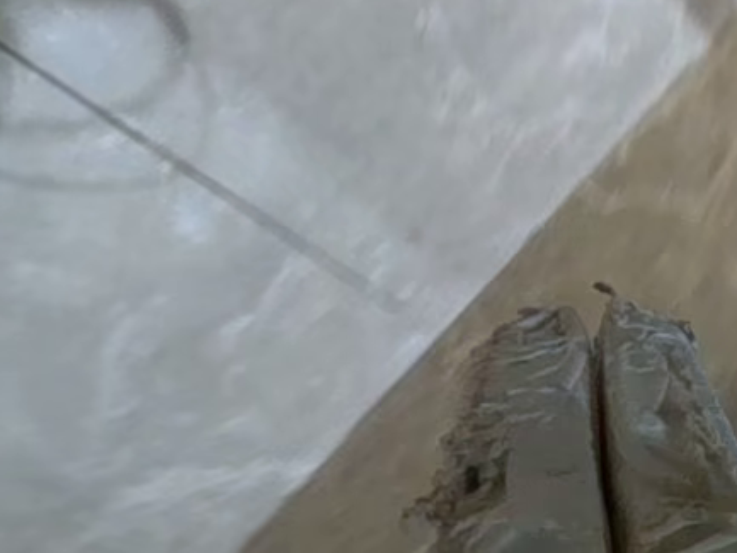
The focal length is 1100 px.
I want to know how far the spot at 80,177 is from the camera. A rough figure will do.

Roughly 66 cm.

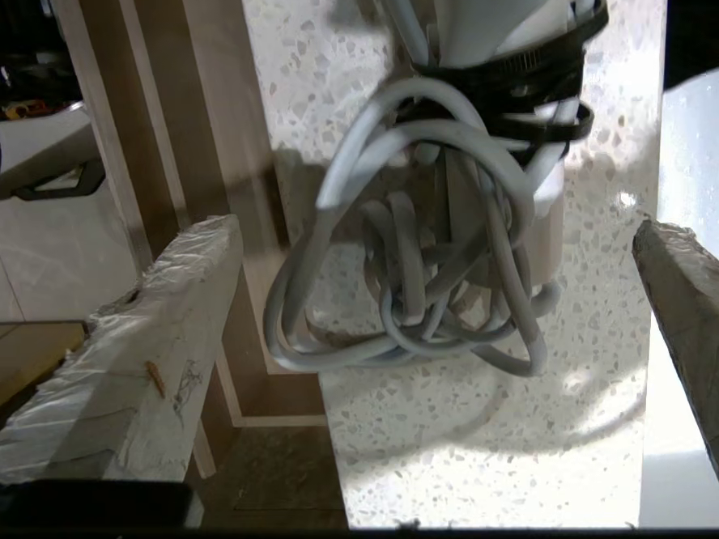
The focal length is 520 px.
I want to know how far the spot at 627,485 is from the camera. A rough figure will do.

Roughly 22 cm.

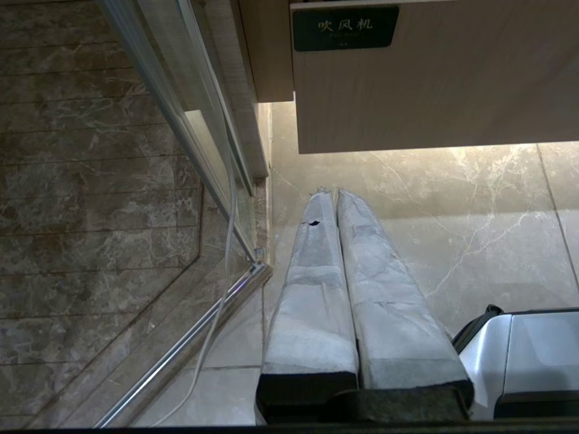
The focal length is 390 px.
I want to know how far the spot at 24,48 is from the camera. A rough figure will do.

Roughly 91 cm.

